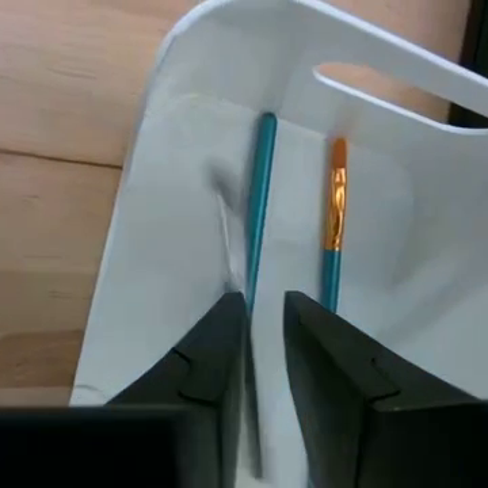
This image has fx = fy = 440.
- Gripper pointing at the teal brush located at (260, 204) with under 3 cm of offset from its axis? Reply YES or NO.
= YES
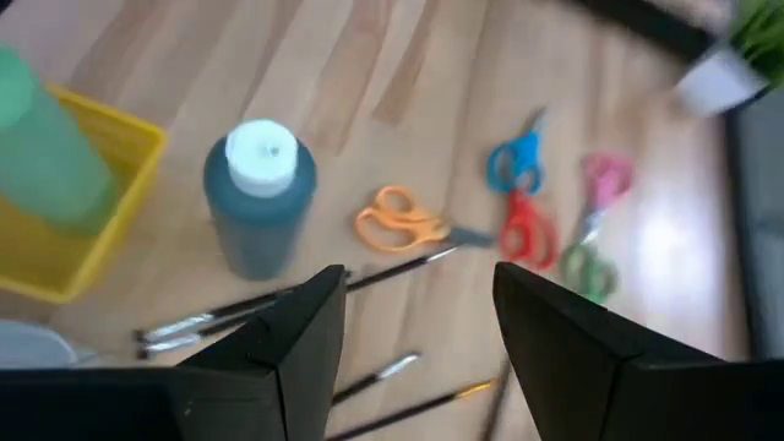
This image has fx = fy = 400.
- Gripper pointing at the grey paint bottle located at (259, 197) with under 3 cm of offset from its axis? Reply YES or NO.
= NO
